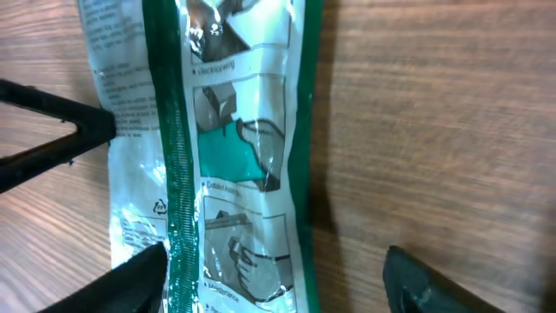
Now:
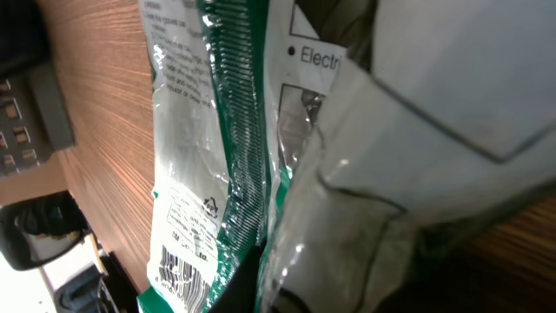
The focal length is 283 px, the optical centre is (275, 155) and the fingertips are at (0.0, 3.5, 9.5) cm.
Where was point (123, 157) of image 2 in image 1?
[36, 192]
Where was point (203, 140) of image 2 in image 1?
[146, 161]
